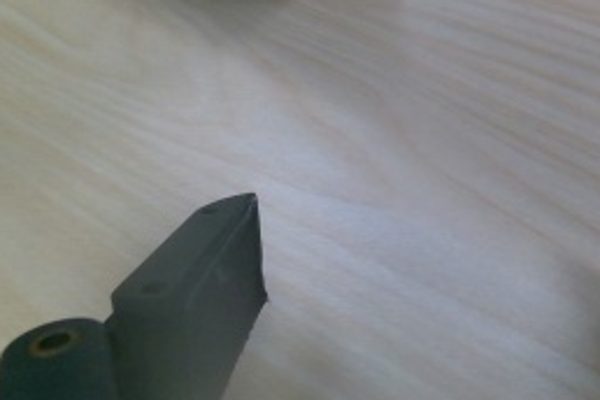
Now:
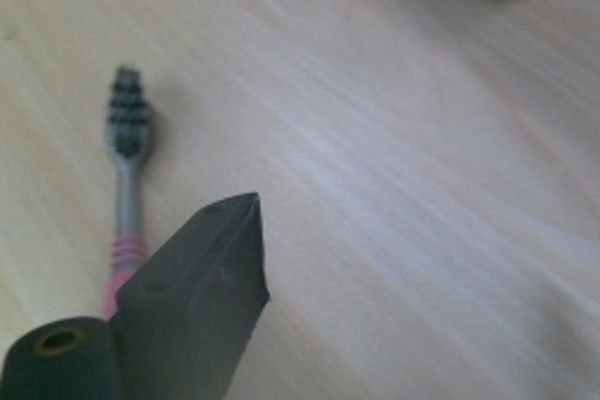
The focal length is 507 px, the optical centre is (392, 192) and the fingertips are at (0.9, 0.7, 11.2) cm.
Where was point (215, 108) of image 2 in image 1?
out of view
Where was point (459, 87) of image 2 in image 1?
[244, 85]
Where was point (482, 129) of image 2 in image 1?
[268, 121]
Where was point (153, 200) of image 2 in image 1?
out of view
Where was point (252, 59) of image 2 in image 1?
[33, 98]
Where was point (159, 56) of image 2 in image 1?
out of view
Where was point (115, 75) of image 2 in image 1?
out of view
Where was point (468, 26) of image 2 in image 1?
[251, 27]
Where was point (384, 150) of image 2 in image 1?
[170, 161]
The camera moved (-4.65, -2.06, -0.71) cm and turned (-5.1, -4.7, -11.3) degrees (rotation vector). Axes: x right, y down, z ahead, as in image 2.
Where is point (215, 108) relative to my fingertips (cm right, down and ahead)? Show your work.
Match in image 1: out of view, so can't triangulate
Depth ≈ 17.1 cm
Right of the camera = (x − centre x) × depth ÷ focal length = (215 − 392) × 17.1 ÷ 507 = -6.0 cm
Down from the camera = (y − centre y) × depth ÷ focal length = (108 − 192) × 17.1 ÷ 507 = -2.8 cm
Offset = (right, down, depth) − fingertips = (-6.0, -2.8, 17.1) − (0.9, 0.7, 11.2) = (-6.9, -3.5, 5.9) cm
If I closed now, would that point be between the fingertips? no
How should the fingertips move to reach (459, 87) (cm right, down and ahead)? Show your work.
Match in image 1: (244, 85)
Lens distortion: small
With the camera's turn undone = (244, 85) rotated by (5.1, 4.7, 11.3) degrees = (313, 16)
Shift in x = 313 − 459 = -146 px
Pixels from centre = 313 − 392 = -79 px
Depth = (focal length × move right − pixels from centre × move ahead) ÷ shift = (507 × (-4.65) − (-79) × (-0.71)) ÷ (-146) = (-2357.55 − 56.09) ÷ (-146) = -2413.64 ÷ (-146) = 16.5 cm
Right of the camera = (x − centre x) × depth ÷ focal length = (459 − 392) × 16.5 ÷ 507 = 2.2 cm
Down from the camera = (y − centre y) × depth ÷ focal length = (87 − 192) × 16.5 ÷ 507 = -3.4 cm
Offset = (right, down, depth) − fingertips = (2.2, -3.4, 16.5) − (0.9, 0.7, 11.2) = (1.3, -4.1, 5.3) cm
If I closed now, would that point be between the fingertips? no
